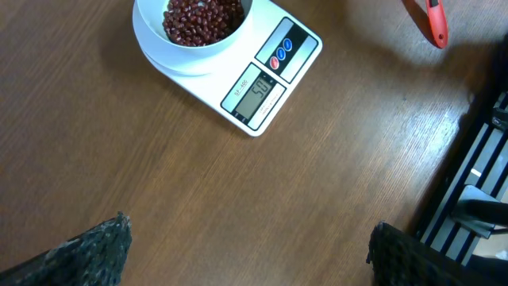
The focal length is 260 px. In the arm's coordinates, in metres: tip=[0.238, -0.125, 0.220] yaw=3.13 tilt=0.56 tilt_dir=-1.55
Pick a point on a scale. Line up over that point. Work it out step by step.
Scale: pixel (255, 72)
Going straight down, the gripper lands at: (257, 190)
Gap right in the image ≈ -0.004 m
Gap up in the image ≈ 0.144 m
Image right, in the arm's axes = (cos(yaw), sin(yaw)) = (cos(3.13), sin(3.13)) = (-1.000, 0.012)
Image up, in the arm's axes = (-sin(yaw), cos(yaw)) = (-0.012, -1.000)
Move = gap right × image right + gap up × image up = -0.004 × (-1.000, 0.012) + 0.144 × (-0.012, -1.000) = (0.002, -0.144) m
Target = tip + move = (0.238, -0.125) + (0.002, -0.144) = (0.240, -0.269) m
Distance to move = √(0.002² + (-0.144)²) = 0.144 m
Lined up before the move (within 0.02 m)? 0.144 ≥ 0.02, so no
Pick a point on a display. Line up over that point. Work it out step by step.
Display: pixel (259, 90)
Going straight down, the gripper lands at: (257, 190)
Gap right in the image ≈ 0.003 m
Gap up in the image ≈ 0.123 m
Image right, in the arm's axes = (cos(yaw), sin(yaw)) = (cos(3.13), sin(3.13)) = (-1.000, 0.012)
Image up, in the arm's axes = (-sin(yaw), cos(yaw)) = (-0.012, -1.000)
Move = gap right × image right + gap up × image up = 0.003 × (-1.000, 0.012) + 0.123 × (-0.012, -1.000) = (-0.004, -0.123) m
Target = tip + move = (0.238, -0.125) + (-0.004, -0.123) = (0.234, -0.248) m
Distance to move = √((-0.004)² + (-0.123)²) = 0.123 m
Lined up before the move (within 0.02 m)? 0.123 ≥ 0.02, so no
